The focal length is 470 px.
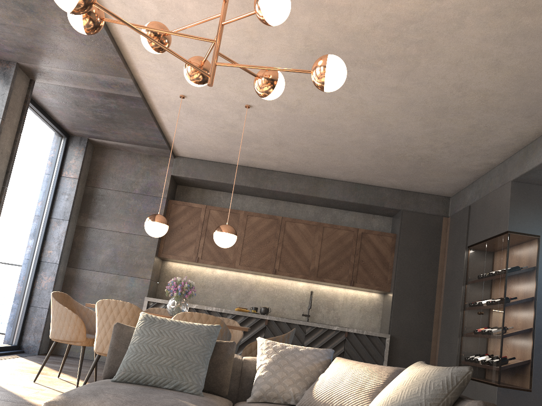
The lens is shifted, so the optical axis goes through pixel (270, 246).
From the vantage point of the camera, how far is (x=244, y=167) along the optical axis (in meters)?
6.86

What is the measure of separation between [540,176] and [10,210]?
19.3 ft

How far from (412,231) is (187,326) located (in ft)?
15.3

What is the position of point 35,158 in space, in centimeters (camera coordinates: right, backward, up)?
(-294, -582, 108)

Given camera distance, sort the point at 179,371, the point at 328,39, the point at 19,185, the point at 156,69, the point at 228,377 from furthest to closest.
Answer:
the point at 19,185, the point at 156,69, the point at 328,39, the point at 228,377, the point at 179,371

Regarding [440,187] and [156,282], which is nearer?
[440,187]

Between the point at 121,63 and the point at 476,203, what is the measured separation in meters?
4.43

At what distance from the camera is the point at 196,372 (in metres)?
2.66

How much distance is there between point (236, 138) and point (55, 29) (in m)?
2.42

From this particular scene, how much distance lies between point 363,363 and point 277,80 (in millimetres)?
1759

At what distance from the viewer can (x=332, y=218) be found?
7246 millimetres

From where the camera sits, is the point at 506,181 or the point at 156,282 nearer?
the point at 506,181

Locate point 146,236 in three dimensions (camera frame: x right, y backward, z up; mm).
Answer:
(-1768, -6659, 132)

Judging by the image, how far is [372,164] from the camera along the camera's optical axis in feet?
19.8

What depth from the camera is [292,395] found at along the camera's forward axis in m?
2.72

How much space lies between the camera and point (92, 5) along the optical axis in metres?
2.05

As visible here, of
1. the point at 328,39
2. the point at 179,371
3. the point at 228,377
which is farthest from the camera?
the point at 328,39

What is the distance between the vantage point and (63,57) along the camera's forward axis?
444 cm

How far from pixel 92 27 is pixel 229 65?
76cm

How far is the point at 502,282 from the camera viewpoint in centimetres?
496

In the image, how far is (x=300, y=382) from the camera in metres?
2.77

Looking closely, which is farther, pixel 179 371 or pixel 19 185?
pixel 19 185

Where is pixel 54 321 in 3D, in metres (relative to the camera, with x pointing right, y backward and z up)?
(-2.01, -4.33, -0.70)
